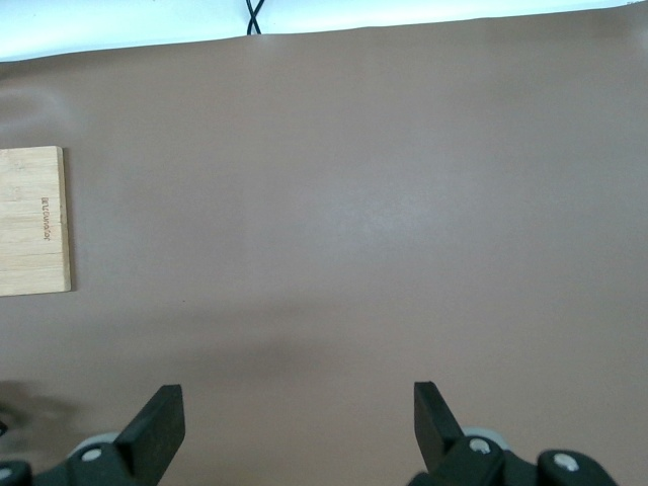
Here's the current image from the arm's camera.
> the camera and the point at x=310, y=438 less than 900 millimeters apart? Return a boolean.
true
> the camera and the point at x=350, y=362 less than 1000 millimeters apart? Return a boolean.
true
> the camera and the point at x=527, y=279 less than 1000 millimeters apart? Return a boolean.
true
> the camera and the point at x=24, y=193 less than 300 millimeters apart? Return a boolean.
false
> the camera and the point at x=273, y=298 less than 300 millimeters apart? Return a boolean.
false
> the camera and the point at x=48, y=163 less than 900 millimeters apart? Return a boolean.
true
